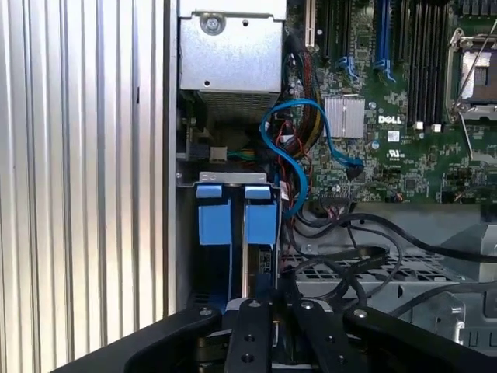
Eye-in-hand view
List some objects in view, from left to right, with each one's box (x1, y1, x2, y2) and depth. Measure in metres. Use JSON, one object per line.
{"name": "corrugated metal panel", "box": [0, 0, 164, 373], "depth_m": 0.351}
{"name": "silver metal power supply", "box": [179, 0, 287, 124], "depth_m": 0.187}
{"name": "black cable", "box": [296, 208, 332, 228], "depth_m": 0.338}
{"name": "green motherboard", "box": [310, 1, 497, 204], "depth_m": 0.347}
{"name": "silver heat sink", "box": [325, 96, 365, 138], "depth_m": 0.331}
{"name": "black cable", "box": [346, 225, 403, 308], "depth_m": 0.298}
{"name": "black cable", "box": [389, 281, 497, 317], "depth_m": 0.238}
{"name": "black memory slot", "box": [393, 0, 409, 64], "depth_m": 0.326}
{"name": "black memory slot", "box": [408, 1, 423, 126], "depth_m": 0.337}
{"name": "black memory slot", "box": [435, 4, 449, 124], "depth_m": 0.334}

